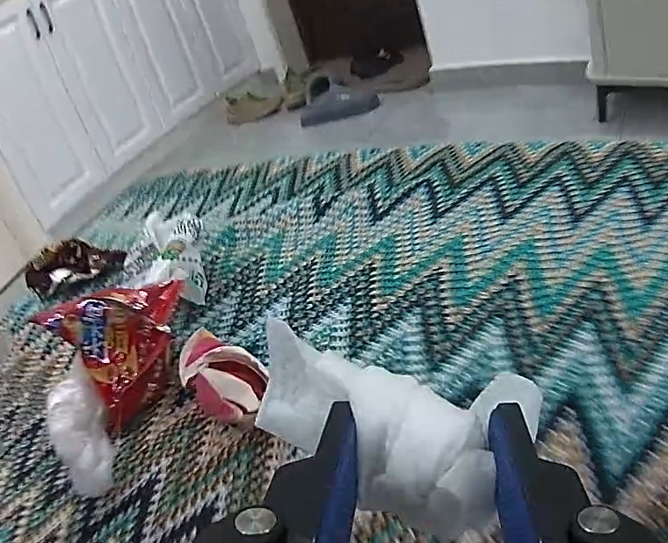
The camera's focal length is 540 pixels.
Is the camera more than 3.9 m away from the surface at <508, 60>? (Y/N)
N
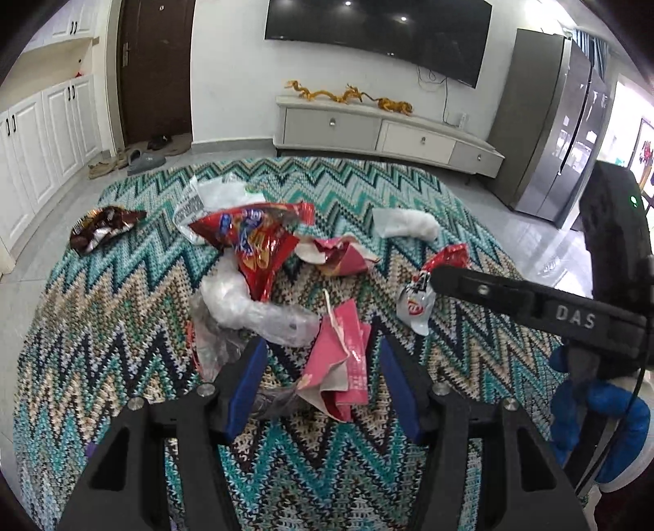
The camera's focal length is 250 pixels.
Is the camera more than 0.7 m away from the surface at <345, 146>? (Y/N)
Y
